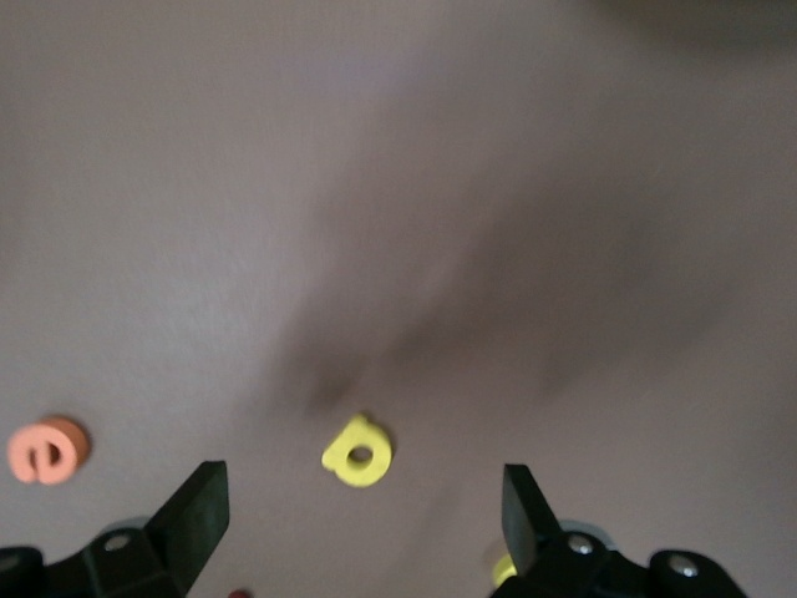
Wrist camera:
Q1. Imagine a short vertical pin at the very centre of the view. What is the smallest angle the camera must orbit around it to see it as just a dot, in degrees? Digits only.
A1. 9

